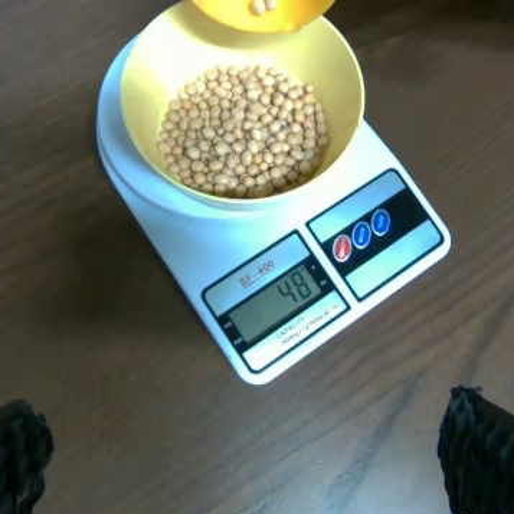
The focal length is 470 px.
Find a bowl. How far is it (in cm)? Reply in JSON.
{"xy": [186, 43], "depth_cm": 25.8}
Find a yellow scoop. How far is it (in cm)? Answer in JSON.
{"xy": [252, 23], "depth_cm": 22.3}
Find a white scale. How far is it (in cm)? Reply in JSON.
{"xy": [285, 268], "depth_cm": 26.9}
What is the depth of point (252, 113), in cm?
26.4
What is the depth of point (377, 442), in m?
0.264
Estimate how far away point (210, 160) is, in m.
0.253
